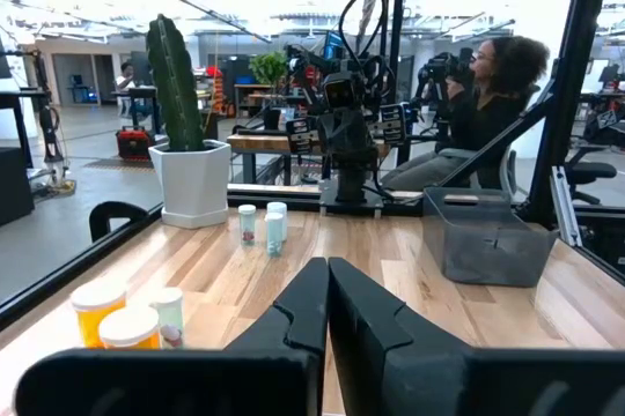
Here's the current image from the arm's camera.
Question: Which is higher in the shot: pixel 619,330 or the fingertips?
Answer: the fingertips

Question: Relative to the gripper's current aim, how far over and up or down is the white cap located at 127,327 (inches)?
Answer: left by 5.8 inches, down by 5.2 inches

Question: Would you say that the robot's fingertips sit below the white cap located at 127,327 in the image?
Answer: no

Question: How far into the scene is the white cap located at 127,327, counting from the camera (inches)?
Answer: 11.7 inches

